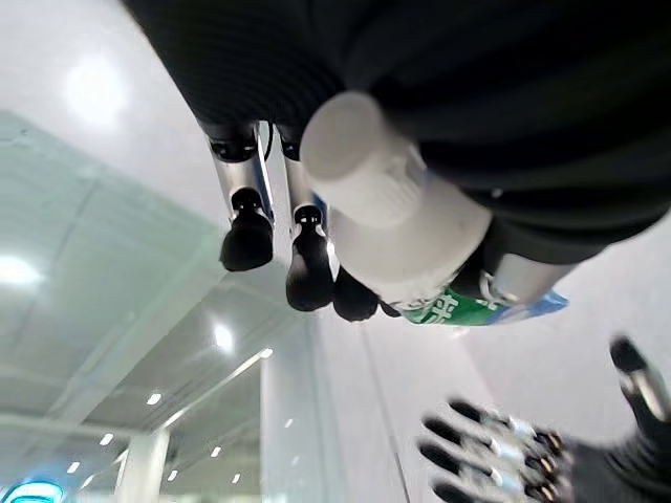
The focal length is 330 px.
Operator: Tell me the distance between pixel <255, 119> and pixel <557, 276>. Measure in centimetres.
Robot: 8.4 centimetres
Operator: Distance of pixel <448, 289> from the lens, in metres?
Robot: 0.120 metres
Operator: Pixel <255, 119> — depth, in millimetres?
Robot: 78 millimetres
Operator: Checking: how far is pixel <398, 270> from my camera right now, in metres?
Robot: 0.082 metres
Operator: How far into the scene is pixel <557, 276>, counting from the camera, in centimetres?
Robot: 8.0 centimetres
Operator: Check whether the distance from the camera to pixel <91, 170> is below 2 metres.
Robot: yes
